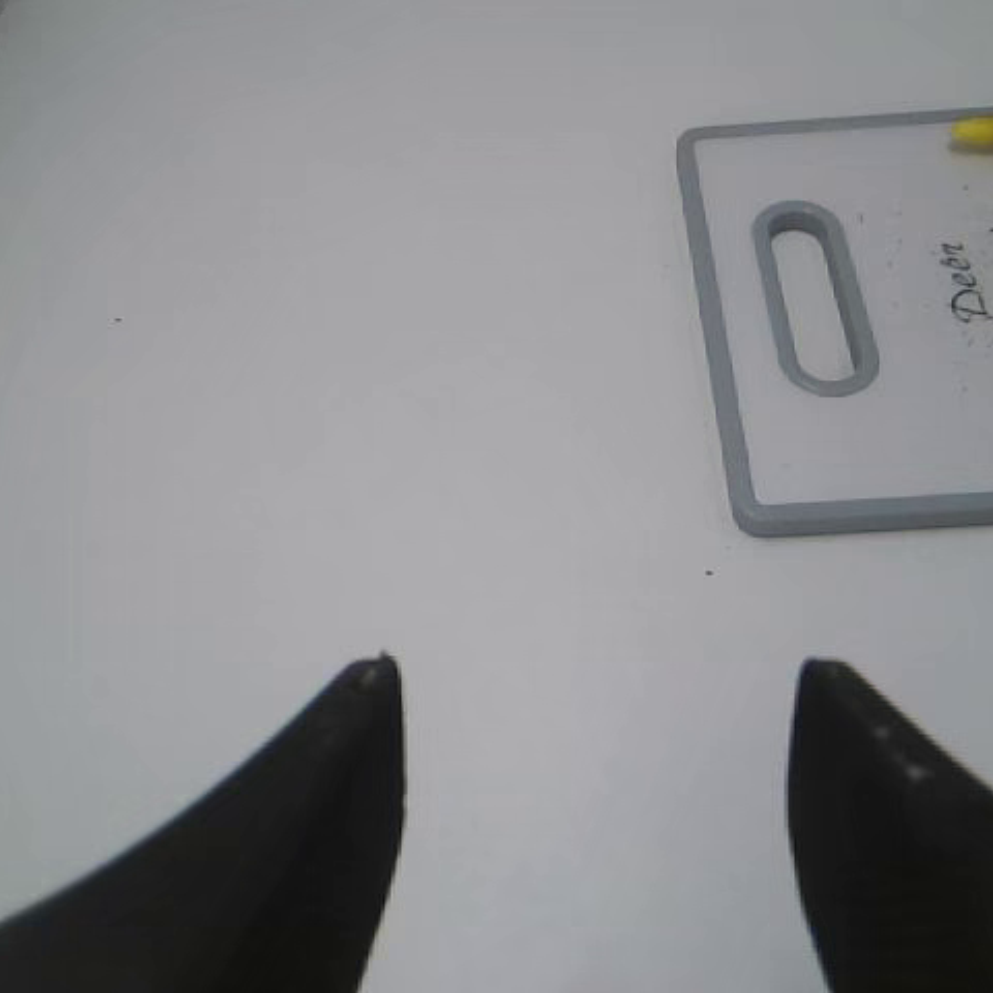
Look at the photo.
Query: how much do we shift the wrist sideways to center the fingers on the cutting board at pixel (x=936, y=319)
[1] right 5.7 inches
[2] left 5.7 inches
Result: 1
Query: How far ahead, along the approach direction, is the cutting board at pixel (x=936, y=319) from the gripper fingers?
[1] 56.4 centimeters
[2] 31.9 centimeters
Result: 2
